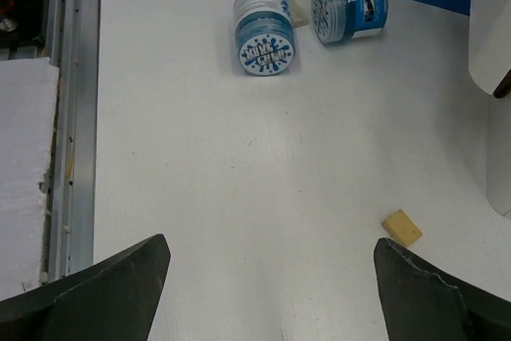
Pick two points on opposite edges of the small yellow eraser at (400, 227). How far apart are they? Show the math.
Physical size ≈ 3.2 cm
Edge pixels: (390, 216), (413, 242)
Size in pixels = √((413 - 390)² + (242 - 216)²) = 35 px
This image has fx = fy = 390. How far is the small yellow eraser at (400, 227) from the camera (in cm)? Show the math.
Depth = focal length × physical size / size in pixels = 390 × 3.2 / 35 = 35.7 cm
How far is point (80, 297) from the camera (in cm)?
8.9
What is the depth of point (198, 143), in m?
0.400
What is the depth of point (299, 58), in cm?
45.8
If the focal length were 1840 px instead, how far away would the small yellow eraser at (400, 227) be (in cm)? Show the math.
Depth = focal length × physical size / size in pixels = 1840 × 3.2 / 35 = 168.2 cm
